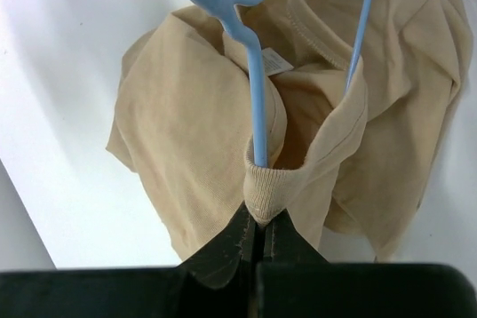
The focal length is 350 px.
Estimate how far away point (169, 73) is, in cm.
22.1
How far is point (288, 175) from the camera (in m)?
0.116
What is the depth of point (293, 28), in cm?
23.7
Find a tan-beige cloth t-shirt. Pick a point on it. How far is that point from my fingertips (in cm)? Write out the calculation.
Where the fingertips would meet: pixel (266, 209), depth ≈ 14.9 cm
Tan-beige cloth t-shirt: pixel (384, 152), depth ≈ 24.8 cm
Forward = object depth - fingertip depth = 24.8 - 14.9 = 9.9 cm
Right of the fingertips ≈ 7.9 cm
Down from the fingertips ≈ -2.9 cm
Straight-line distance = √(forward² + right² + down²) = √(9.9² + 7.9² + (-2.9)²) = 13.0 cm
